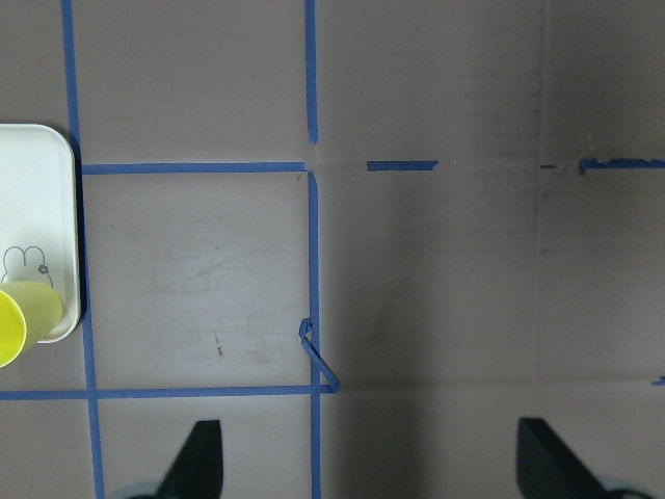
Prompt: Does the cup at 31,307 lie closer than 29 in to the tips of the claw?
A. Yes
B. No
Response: A

